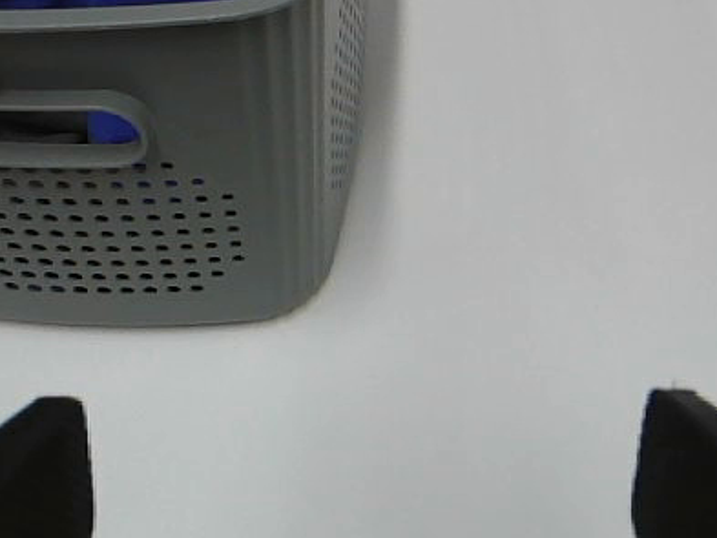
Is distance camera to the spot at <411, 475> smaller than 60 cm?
Yes

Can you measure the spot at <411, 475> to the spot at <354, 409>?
The real-world distance between the spot at <411, 475> and the spot at <354, 409> is approximately 4.0 cm.

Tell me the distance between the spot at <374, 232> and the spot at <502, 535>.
The distance from the spot at <374, 232> to the spot at <502, 535> is 17.0 cm.

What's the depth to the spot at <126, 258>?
The spot at <126, 258> lies at roughly 38.7 cm from the camera.

